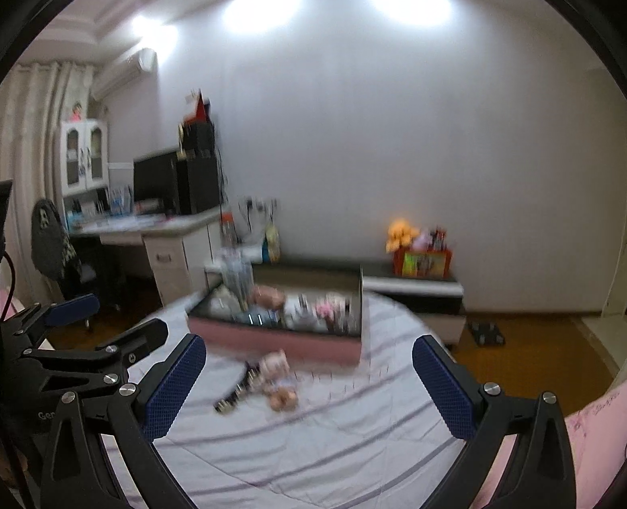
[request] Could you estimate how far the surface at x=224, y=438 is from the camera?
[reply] The camera is 0.7 feet from the surface at x=224, y=438.
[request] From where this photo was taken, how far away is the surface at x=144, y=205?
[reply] I'd estimate 5.3 feet.
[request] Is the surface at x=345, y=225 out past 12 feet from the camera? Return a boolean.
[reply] false
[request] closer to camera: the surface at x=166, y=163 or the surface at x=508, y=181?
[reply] The surface at x=508, y=181, I think.
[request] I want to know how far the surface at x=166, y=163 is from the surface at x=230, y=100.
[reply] They're about 2.0 feet apart.
